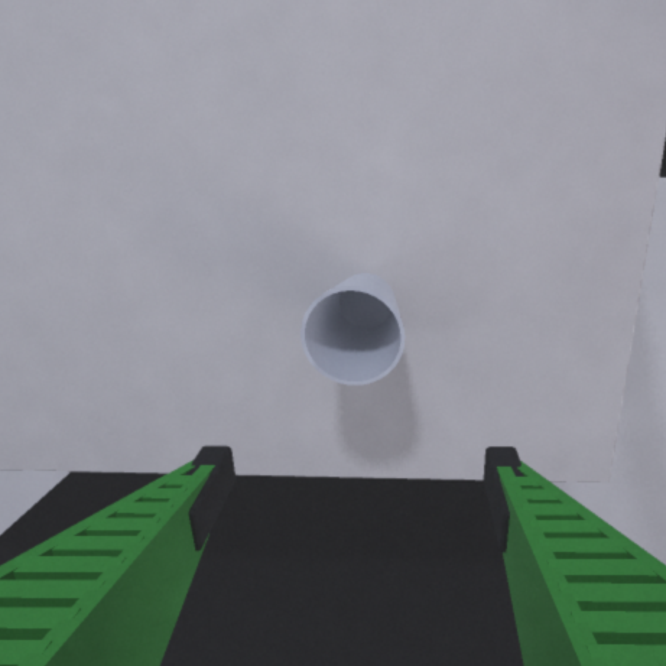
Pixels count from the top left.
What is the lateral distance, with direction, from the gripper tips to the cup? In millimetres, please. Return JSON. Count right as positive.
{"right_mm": -32}
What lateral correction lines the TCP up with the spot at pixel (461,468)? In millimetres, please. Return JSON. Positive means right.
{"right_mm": 72}
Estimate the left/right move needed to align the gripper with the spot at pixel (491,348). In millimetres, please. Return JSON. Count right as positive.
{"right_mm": 94}
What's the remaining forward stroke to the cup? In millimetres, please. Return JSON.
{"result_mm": 330}
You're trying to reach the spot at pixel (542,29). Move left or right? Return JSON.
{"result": "right"}
